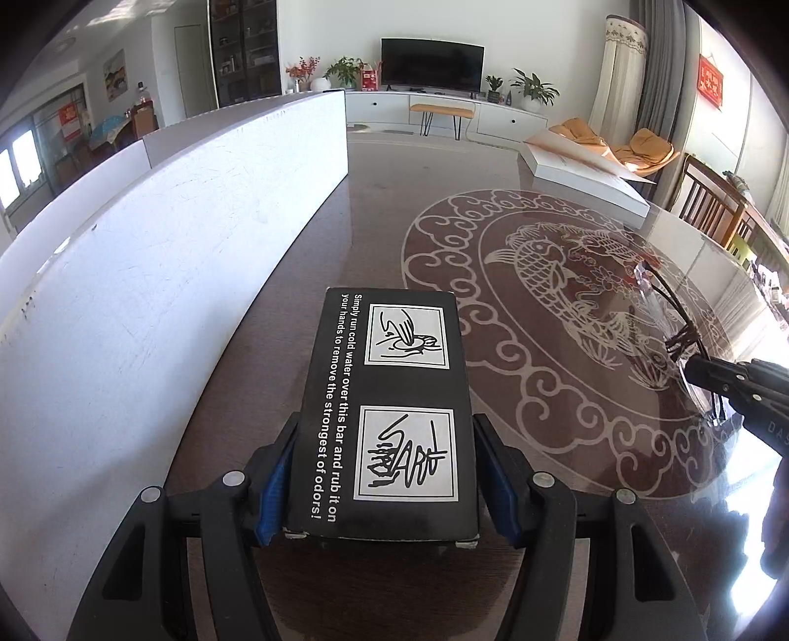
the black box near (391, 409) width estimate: 0.056 m
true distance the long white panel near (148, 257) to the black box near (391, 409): 0.107 m
